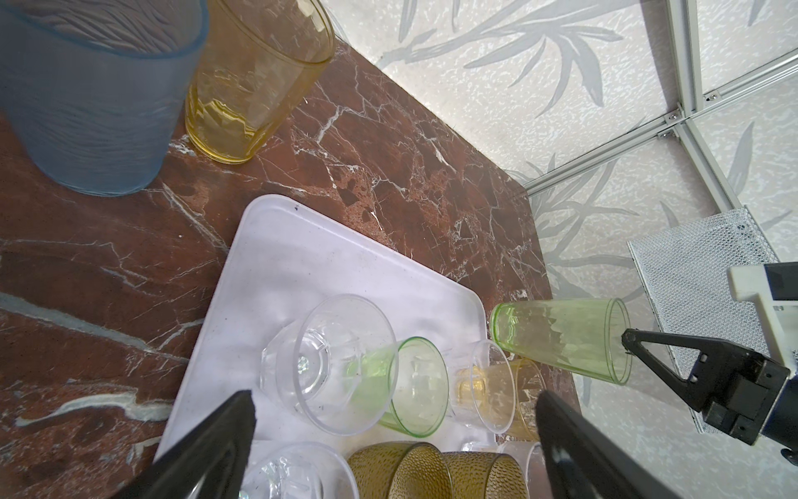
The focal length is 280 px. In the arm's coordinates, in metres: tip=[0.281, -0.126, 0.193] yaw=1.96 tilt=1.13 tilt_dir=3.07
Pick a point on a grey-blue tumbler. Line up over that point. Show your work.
Grey-blue tumbler: pixel (98, 61)
Going straight down, the gripper lands at: (233, 405)
Gap right in the picture ≈ -0.115 m
Gap up in the picture ≈ 0.113 m
Picture right, in the arm's axes = (cos(yaw), sin(yaw)) = (cos(1.96), sin(1.96)) = (-0.379, 0.925)
Picture up, in the arm's axes = (-sin(yaw), cos(yaw)) = (-0.925, -0.379)
Move = gap right × picture right + gap up × picture up = -0.115 × (-0.379, 0.925) + 0.113 × (-0.925, -0.379) = (-0.061, -0.149) m
Goal = tip + move = (0.281, -0.126) + (-0.061, -0.149) = (0.220, -0.275) m
Distance to move = √((-0.061)² + (-0.149)²) = 0.161 m
Already lined up (within 0.02 m)? 0.161 ≥ 0.02, so no
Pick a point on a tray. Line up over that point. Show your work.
Tray: pixel (297, 258)
Going straight down, the gripper lands at: (233, 405)
Gap right in the picture ≈ 0.028 m
Gap up in the picture ≈ 0.121 m
Picture right, in the arm's axes = (cos(yaw), sin(yaw)) = (cos(1.96), sin(1.96)) = (-0.379, 0.925)
Picture up, in the arm's axes = (-sin(yaw), cos(yaw)) = (-0.925, -0.379)
Move = gap right × picture right + gap up × picture up = 0.028 × (-0.379, 0.925) + 0.121 × (-0.925, -0.379) = (-0.123, -0.020) m
Goal = tip + move = (0.281, -0.126) + (-0.123, -0.020) = (0.158, -0.146) m
Distance to move = √((-0.123)² + (-0.020)²) = 0.125 m
Already lined up (within 0.02 m)? 0.125 ≥ 0.02, so no
